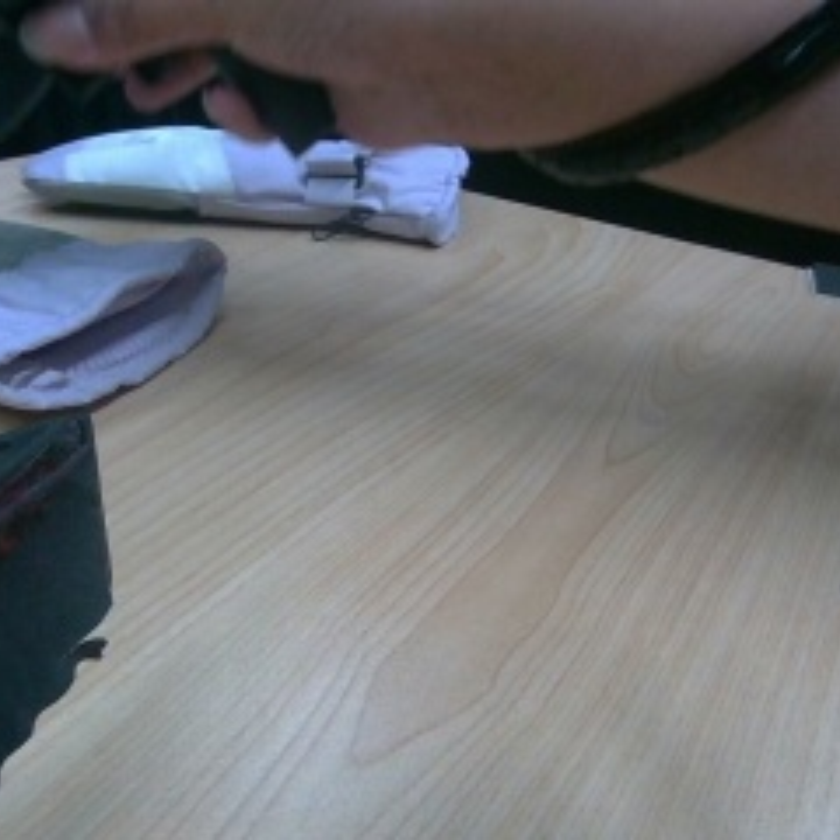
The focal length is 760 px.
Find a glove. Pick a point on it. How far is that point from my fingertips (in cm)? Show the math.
Where the fingertips would meet: at (471, 470), depth ≈ 11.4 cm
Glove: at (190, 169), depth ≈ 40.5 cm
Forward = object depth − fingertip depth = 40.5 − 11.4 = 29.1 cm
Right of the fingertips ≈ -12.5 cm
Down from the fingertips ≈ -14.2 cm
Total distance = √(forward² + right² + down²) = √(29.1² + (-12.5)² + (-14.2)²) = 34.7 cm
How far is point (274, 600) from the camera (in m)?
0.18
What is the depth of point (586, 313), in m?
0.34
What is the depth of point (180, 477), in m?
0.22
